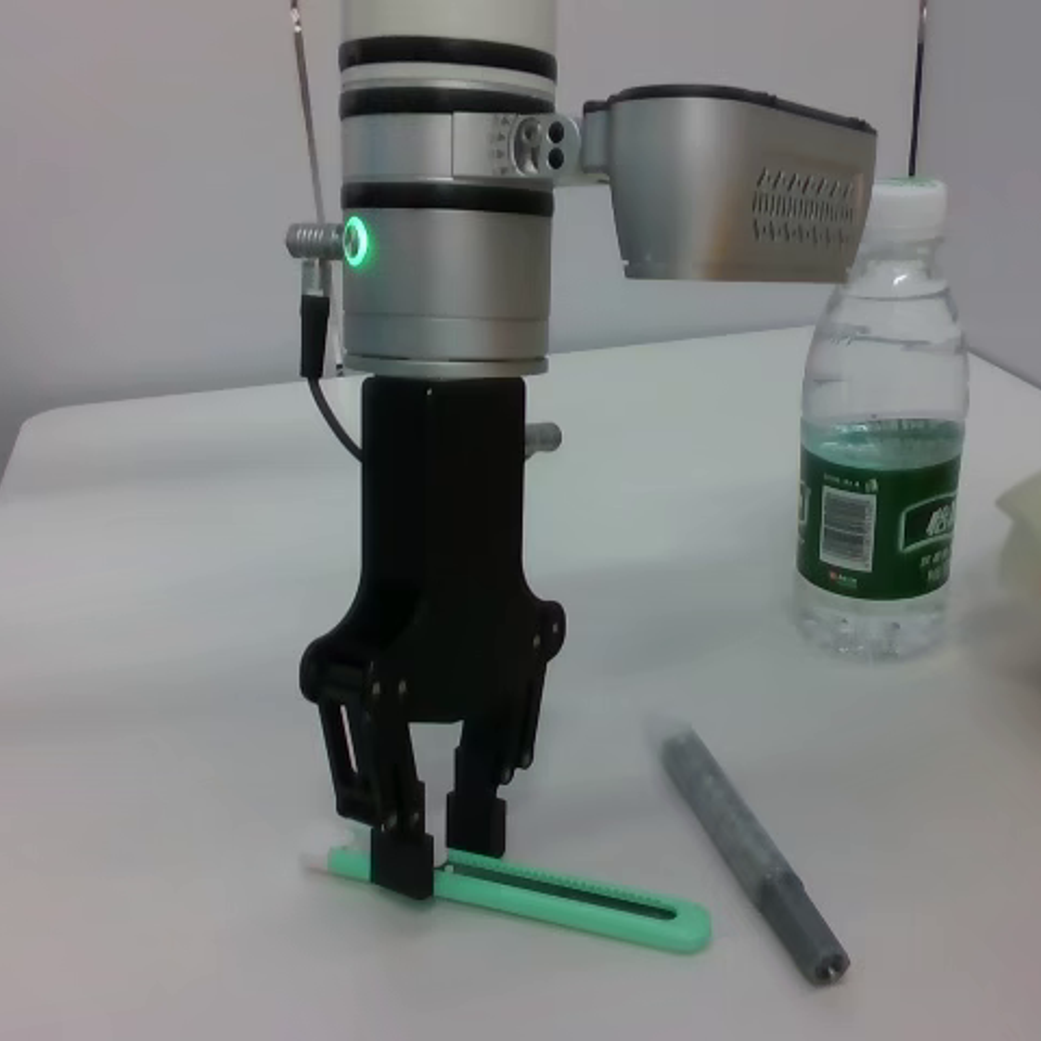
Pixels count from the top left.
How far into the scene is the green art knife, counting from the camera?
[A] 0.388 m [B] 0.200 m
A
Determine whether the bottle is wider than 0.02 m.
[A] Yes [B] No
A
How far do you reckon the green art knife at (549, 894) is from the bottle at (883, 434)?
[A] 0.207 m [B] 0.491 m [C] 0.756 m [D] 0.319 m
A
